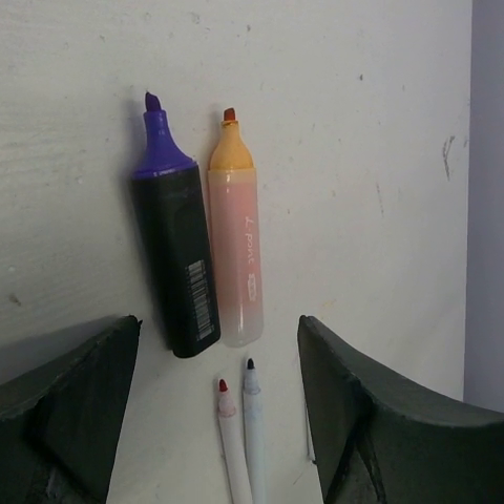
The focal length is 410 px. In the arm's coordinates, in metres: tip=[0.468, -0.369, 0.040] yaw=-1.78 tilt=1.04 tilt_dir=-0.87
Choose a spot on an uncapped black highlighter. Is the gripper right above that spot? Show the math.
Uncapped black highlighter: at (174, 264)
Where the gripper would land: (192, 315)
Error right in the image ≈ -0.009 m
Error up in the image ≈ 0.020 m
Image right, in the arm's axes = (cos(yaw), sin(yaw)) = (cos(-1.78), sin(-1.78)) = (-0.208, -0.978)
Image up, in the arm's axes = (-sin(yaw), cos(yaw)) = (0.978, -0.208)
Move = error right × image right + error up × image up = -0.009 × (-0.208, -0.978) + 0.020 × (0.978, -0.208) = (0.021, 0.005) m
Target = tip + move = (0.468, -0.369) + (0.021, 0.005) = (0.489, -0.364) m
Length of the move = √(0.021² + 0.005²) = 0.022 m
Lined up (within 0.02 m)? 0.022 ≥ 0.02, so no
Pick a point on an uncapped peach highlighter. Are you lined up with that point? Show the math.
Uncapped peach highlighter: at (237, 253)
Where the gripper would land: (192, 315)
Error right in the image ≈ 0.026 m
Error up in the image ≈ 0.023 m
Image right, in the arm's axes = (cos(yaw), sin(yaw)) = (cos(-1.78), sin(-1.78)) = (-0.208, -0.978)
Image up, in the arm's axes = (-sin(yaw), cos(yaw)) = (0.978, -0.208)
Move = error right × image right + error up × image up = 0.026 × (-0.208, -0.978) + 0.023 × (0.978, -0.208) = (0.017, -0.030) m
Target = tip + move = (0.468, -0.369) + (0.017, -0.030) = (0.485, -0.399) m
Length of the move = √(0.017² + (-0.030)²) = 0.034 m
Lined up (within 0.02 m)? 0.034 ≥ 0.02, so no
